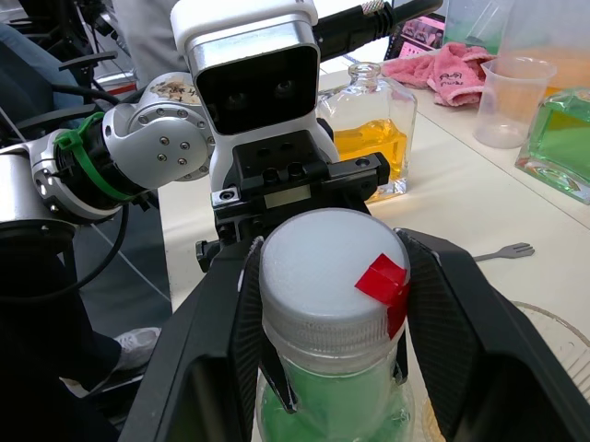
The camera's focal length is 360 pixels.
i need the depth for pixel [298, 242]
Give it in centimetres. Approximately 9.3 cm.
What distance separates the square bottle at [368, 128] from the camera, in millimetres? It's roughly 350 mm from the lens.
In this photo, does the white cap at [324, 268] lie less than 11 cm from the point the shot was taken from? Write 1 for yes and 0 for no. 1
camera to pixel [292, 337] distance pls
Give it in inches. It's roughly 3.2 in from the lens.
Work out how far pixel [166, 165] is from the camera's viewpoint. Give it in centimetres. It's 22.9 cm away.
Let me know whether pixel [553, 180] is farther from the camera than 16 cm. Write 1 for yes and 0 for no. 1
